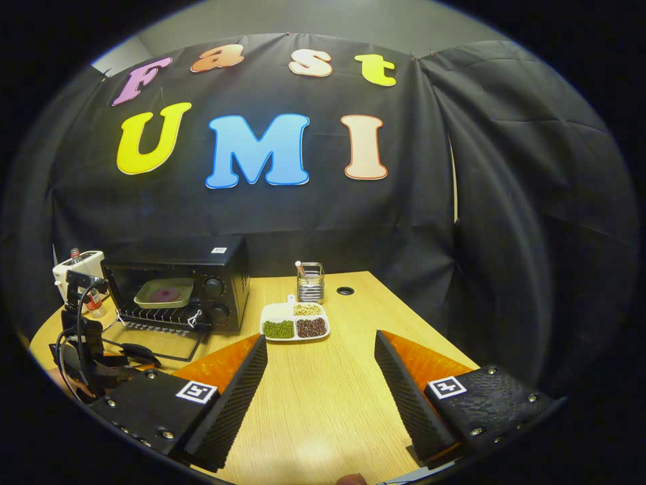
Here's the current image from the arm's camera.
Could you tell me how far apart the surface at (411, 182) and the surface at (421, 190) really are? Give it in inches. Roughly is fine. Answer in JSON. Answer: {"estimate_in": 2}
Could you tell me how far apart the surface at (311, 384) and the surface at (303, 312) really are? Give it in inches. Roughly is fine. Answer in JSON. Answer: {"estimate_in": 9}
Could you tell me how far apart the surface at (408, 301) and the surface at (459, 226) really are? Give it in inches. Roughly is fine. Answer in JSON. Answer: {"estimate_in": 15}
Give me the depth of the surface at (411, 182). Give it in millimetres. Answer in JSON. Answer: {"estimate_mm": 711}
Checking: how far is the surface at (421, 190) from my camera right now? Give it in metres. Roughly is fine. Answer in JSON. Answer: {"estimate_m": 0.71}
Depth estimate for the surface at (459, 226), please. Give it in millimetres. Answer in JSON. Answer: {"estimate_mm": 712}
